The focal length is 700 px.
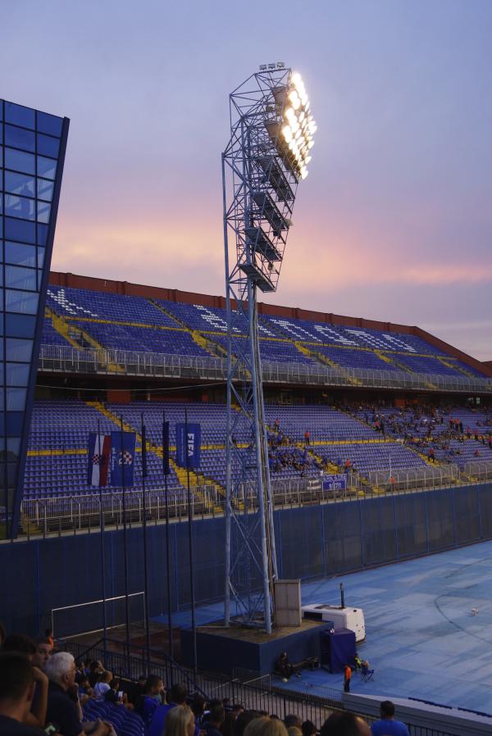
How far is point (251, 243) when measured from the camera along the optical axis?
71.6ft

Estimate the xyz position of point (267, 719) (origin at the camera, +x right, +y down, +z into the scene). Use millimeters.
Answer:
(130, 2106, 4168)

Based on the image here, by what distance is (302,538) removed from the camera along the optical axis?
32125 mm

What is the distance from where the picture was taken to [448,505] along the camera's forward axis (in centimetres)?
4084

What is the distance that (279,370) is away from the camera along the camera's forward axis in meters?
47.2

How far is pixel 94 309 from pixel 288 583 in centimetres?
3084

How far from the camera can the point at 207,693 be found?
17.6 m

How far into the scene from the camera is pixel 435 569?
34.6m

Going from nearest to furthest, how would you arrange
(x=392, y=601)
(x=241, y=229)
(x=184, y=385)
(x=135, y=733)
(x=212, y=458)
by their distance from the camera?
(x=135, y=733), (x=241, y=229), (x=392, y=601), (x=212, y=458), (x=184, y=385)

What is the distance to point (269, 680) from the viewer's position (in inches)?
733

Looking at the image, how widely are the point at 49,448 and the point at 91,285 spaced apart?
22972mm

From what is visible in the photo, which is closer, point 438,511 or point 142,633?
point 142,633

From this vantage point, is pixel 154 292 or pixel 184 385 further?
pixel 154 292

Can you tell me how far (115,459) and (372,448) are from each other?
85.7 feet

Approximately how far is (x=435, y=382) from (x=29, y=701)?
190 ft

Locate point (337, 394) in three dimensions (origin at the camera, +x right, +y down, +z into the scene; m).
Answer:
(7.24, 2.11, 55.09)

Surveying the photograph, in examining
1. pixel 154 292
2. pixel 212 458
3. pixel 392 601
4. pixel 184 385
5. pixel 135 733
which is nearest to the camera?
pixel 135 733

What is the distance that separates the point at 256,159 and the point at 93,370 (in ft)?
62.2

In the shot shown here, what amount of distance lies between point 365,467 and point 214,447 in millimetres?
9868

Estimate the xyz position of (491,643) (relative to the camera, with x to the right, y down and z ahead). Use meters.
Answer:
(7.63, 8.57, 21.59)

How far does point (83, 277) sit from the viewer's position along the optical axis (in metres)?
51.0

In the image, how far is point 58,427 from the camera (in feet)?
109
